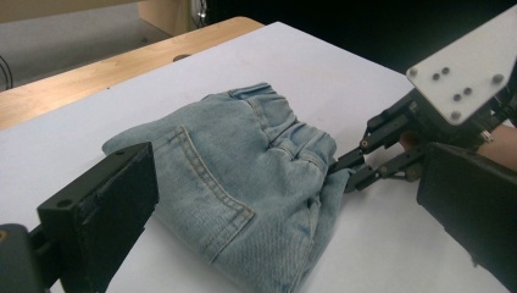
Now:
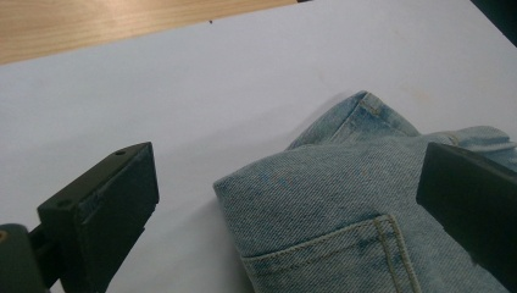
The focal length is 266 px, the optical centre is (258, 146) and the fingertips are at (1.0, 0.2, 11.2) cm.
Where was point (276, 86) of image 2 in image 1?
[155, 109]
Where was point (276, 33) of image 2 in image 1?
[154, 82]
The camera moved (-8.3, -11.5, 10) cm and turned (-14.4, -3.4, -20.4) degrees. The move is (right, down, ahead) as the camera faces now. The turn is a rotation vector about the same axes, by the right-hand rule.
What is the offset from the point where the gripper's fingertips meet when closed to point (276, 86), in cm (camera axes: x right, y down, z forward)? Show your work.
In image 1: (155, 109)
Lens distortion: small
Without the rotation = (155, 109) rotated by (14.4, 3.4, 20.4) degrees = (197, 5)
Parallax in y = 5 − 86 = -81 px
Pixels from centre = 5 − 146 = -141 px
Depth = (focal length × move down − pixels from centre × move ahead) / parallax = (266 × (-11.5) − (-141) × 10) / (-81) = (-3059 − (-1410)) / (-81) = -1649 / (-81) = 20.4 cm
Right of the camera = (x − centre x) × depth / focal length = (276 − 258) × 20.4 / 266 = 1.4 cm
Down from the camera = (y − centre y) × depth / focal length = (86 − 146) × 20.4 / 266 = -4.6 cm
Offset = (right, down, depth) − fingertips = (1.4, -4.6, 20.4) − (1.0, 0.2, 11.2) = (0.4, -4.8, 9.2) cm
Would the fingertips close on that exact spot? no
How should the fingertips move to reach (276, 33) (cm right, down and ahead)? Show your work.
In image 1: (154, 82)
Lens distortion: small
Without the rotation = (154, 82) rotated by (14.4, 3.4, 20.4) degrees = (205, -26)
Parallax in x = 205 − 276 = -71 px
Pixels from centre = 205 − 258 = -53 px
Depth = (focal length × move right − pixels from centre × move ahead) / parallax = (266 × (-8.3) − (-53) × 10) / (-71) = (-2207.8 − (-530)) / (-71) = -1677.8 / (-71) = 23.6 cm
Right of the camera = (x − centre x) × depth / focal length = (276 − 258) × 23.6 / 266 = 1.6 cm
Down from the camera = (y − centre y) × depth / focal length = (33 − 146) × 23.6 / 266 = -10.0 cm
Offset = (right, down, depth) − fingertips = (1.6, -10.0, 23.6) − (1.0, 0.2, 11.2) = (0.6, -10.2, 12.4) cm
Would the fingertips close on that exact spot? no
